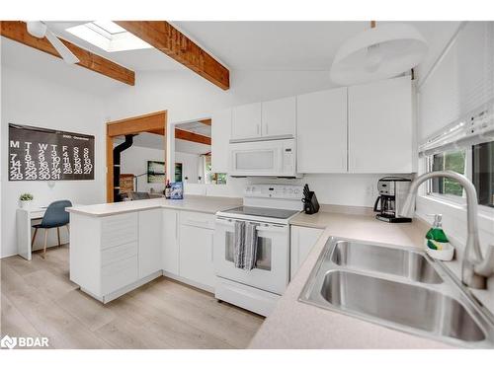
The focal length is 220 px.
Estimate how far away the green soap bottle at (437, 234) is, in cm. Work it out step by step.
Opposite edges: (433, 217), (443, 246)
Physical span ≈ 14.5 cm
Apparent span = √((443 - 433)² + (246 - 217)²) = 31 px
Distance = focal length · physical span / apparent span = 220 · 14.5 / 31 = 102.9 cm
